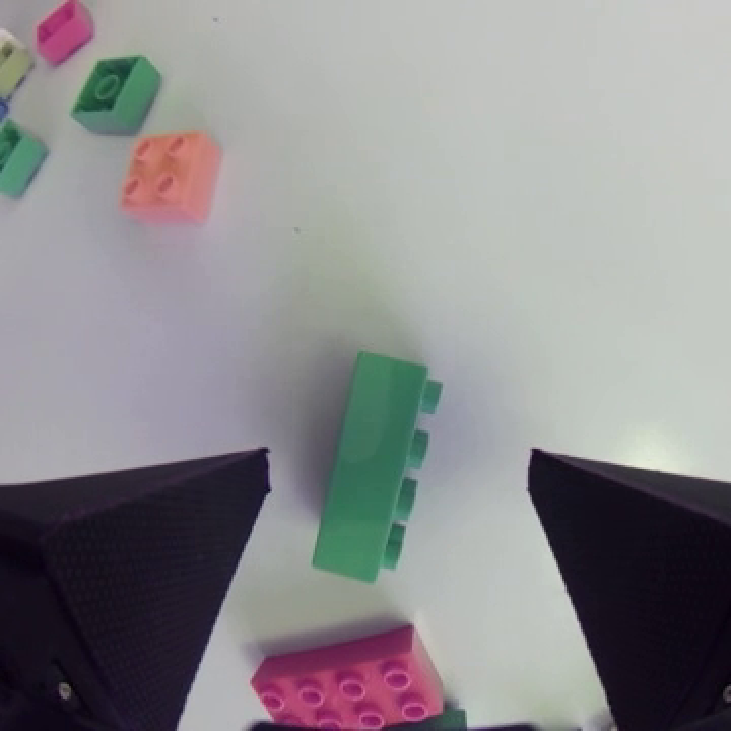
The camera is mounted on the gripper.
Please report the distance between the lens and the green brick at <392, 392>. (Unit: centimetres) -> around 12.0 centimetres
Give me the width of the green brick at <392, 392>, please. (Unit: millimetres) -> around 19 millimetres
